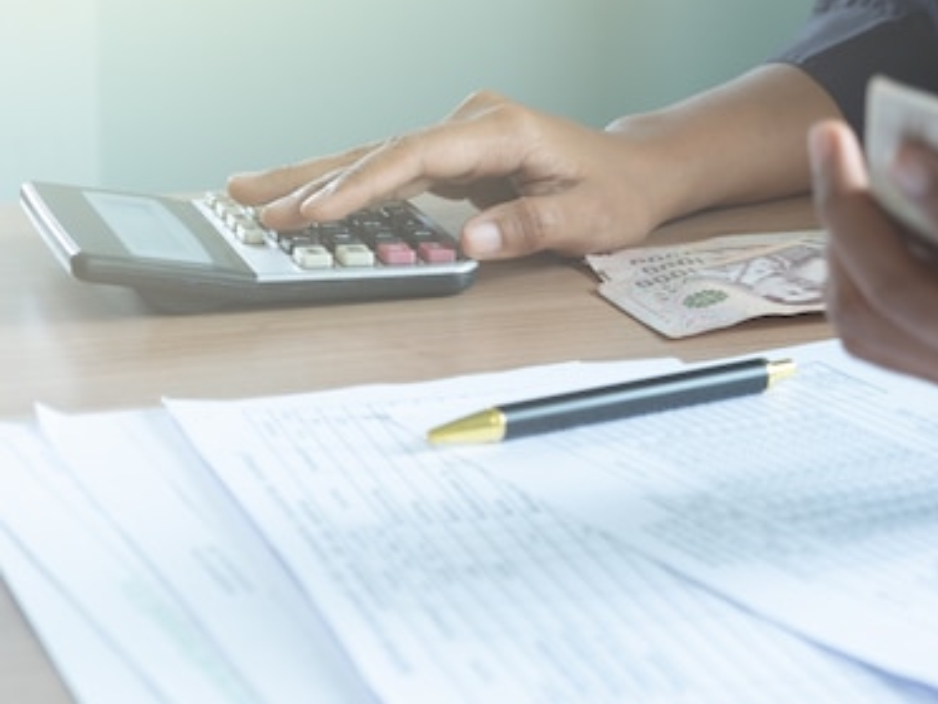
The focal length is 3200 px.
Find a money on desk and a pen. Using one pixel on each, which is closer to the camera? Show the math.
Money on desk: pixel (717, 281), depth ≈ 134.0 cm
Pen: pixel (613, 402), depth ≈ 114.3 cm
Comparison: 114.3 < 134.0
Closer to the camera: pen
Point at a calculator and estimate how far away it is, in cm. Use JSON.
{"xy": [240, 248], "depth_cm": 132.8}
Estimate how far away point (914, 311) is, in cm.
95.8
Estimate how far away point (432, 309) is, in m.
1.308
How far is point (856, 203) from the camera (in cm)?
95.7
